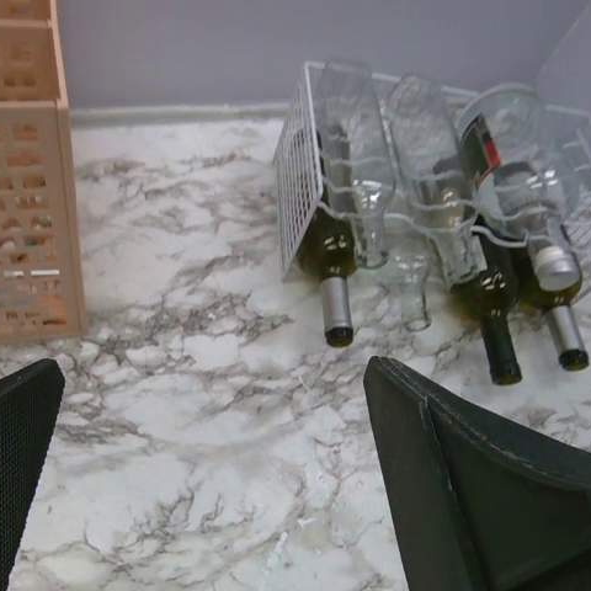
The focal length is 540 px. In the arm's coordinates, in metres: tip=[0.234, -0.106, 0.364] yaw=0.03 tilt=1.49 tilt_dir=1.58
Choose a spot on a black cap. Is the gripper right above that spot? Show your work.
Black cap: pixel (340, 335)
Where the gripper would land: (150, 571)
Error right in the image ≈ 0.165 m
Error up in the image ≈ 0.205 m
Image right, in the arm's axes = (cos(yaw), sin(yaw)) = (cos(0.03), sin(0.03)) = (1.000, 0.030)
Image up, in the arm's axes = (-sin(yaw), cos(yaw)) = (-0.030, 1.000)
Move = error right · image right + error up · image up = 0.165 · (1.000, 0.030) + 0.205 · (-0.030, 1.000) = (0.159, 0.210) m
New position = tip + move = (0.234, -0.106) + (0.159, 0.210) = (0.393, 0.104) m
Length of the move = √(0.159² + 0.210²) = 0.263 m
Lined up (within 0.02 m)? 0.263 ≥ 0.02, so no
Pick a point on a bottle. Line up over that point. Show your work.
Bottle: pixel (326, 257)
Where the gripper would land: (150, 571)
Error right in the image ≈ 0.156 m
Error up in the image ≈ 0.291 m
Image right, in the arm's axes = (cos(yaw), sin(yaw)) = (cos(0.03), sin(0.03)) = (1.000, 0.030)
Image up, in the arm's axes = (-sin(yaw), cos(yaw)) = (-0.030, 1.000)
Move = error right · image right + error up · image up = 0.156 · (1.000, 0.030) + 0.291 · (-0.030, 1.000) = (0.147, 0.296) m
New position = tip + move = (0.234, -0.106) + (0.147, 0.296) = (0.381, 0.190) m
Length of the move = √(0.147² + 0.296²) = 0.330 m
Lined up already (within 0.02 m)? 0.330 ≥ 0.02, so no
